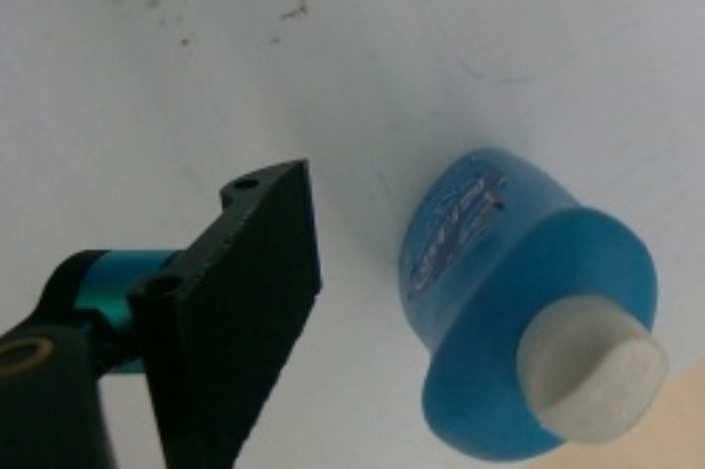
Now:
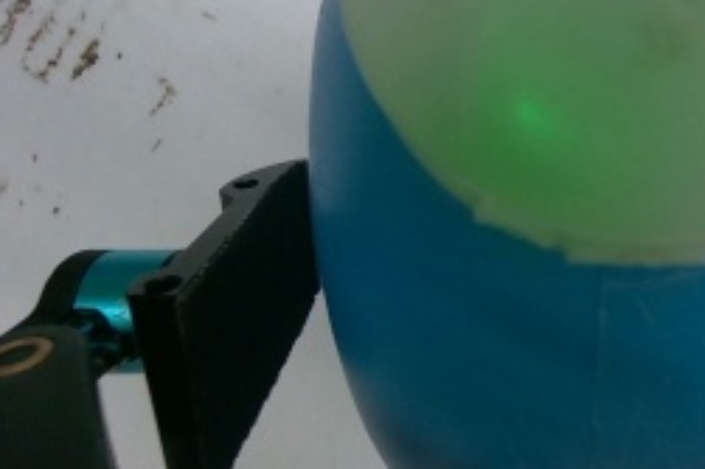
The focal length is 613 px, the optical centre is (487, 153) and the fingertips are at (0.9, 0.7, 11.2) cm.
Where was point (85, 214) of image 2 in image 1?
[204, 57]
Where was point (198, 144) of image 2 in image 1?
[303, 58]
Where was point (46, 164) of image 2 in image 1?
[192, 6]
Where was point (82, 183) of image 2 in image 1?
[212, 36]
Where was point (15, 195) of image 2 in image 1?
[161, 14]
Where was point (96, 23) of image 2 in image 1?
out of view
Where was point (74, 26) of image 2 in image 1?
out of view
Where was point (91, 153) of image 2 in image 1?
[228, 18]
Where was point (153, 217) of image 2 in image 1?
[248, 87]
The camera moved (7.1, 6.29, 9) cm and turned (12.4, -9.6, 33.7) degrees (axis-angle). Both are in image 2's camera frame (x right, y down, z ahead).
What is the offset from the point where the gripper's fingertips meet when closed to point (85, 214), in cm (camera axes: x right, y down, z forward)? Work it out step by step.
In image 1: (204, 57)
Lens distortion: small
Corrected for the turn = (204, 57) rotated by (-12.4, 9.6, -33.7) degrees = (344, 322)
Disparity in x = 344 − 85 = 259 px
Pixels from centre = 344 − 487 = -143 px
Depth = (focal length × move right − pixels from centre × move ahead) ÷ disparity = (613 × 7.1 − (-143) × 9) ÷ 259 = (4352.3 − (-1287)) ÷ 259 = 5639.3 ÷ 259 = 21.8 cm
Right of the camera = (x − centre x) × depth ÷ focal length = (85 − 487) × 21.8 ÷ 613 = -14.3 cm
Down from the camera = (y − centre y) × depth ÷ focal length = (214 − 153) × 21.8 ÷ 613 = 2.2 cm
Offset = (right, down, depth) − fingertips = (-14.3, 2.2, 21.8) − (0.9, 0.7, 11.2) = (-15.2, 1.5, 10.6) cm
Is that point where the fingertips would close? no
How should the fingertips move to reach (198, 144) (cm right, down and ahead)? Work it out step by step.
In image 1: (303, 58)
Lens distortion: small
Corrected for the turn = (303, 58) rotated by (-12.4, 9.6, -33.7) degrees = (421, 271)
Disparity in x = 421 − 198 = 223 px
Pixels from centre = 421 − 487 = -66 px
Depth = (focal length × move right − pixels from centre × move ahead) ÷ disparity = (613 × 7.1 − (-66) × 9) ÷ 223 = (4352.3 − (-594)) ÷ 223 = 4946.3 ÷ 223 = 22.2 cm
Right of the camera = (x − centre x) × depth ÷ focal length = (198 − 487) × 22.2 ÷ 613 = -10.5 cm
Down from the camera = (y − centre y) × depth ÷ focal length = (144 − 153) × 22.2 ÷ 613 = -0.3 cm
Offset = (right, down, depth) − fingertips = (-10.5, -0.3, 22.2) − (0.9, 0.7, 11.2) = (-11.4, -1.0, 11.0) cm
Is that point where the fingertips would close? no
